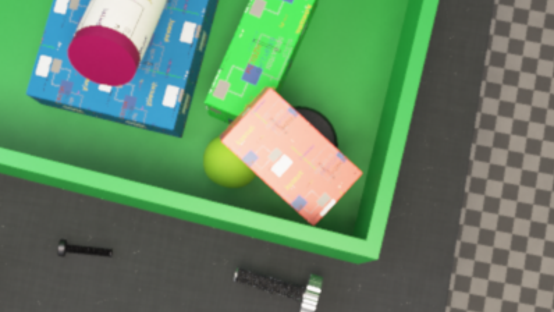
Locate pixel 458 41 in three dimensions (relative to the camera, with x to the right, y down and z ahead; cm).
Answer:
(20.7, -13.1, 130.2)

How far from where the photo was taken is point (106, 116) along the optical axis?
4.060 feet

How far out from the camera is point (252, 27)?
3.943 feet

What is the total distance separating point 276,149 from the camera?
1118 millimetres

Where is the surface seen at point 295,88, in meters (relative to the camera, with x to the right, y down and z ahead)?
(0.021, -0.076, 1.290)

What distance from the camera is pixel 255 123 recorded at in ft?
3.655

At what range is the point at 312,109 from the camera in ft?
4.119

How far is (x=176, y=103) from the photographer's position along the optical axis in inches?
47.71

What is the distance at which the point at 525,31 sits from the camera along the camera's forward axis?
6.515 feet

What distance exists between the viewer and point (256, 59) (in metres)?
1.198

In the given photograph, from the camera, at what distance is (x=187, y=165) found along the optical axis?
1279 millimetres
